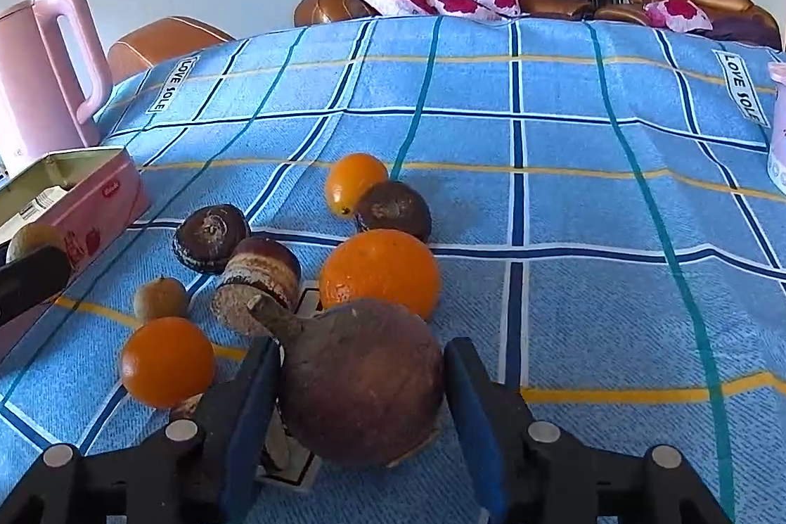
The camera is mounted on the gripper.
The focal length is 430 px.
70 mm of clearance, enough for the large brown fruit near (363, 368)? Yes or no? yes
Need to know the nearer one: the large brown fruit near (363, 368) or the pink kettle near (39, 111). Should be the large brown fruit.
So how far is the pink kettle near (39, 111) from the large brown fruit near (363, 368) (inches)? I'd say 19.5 in.
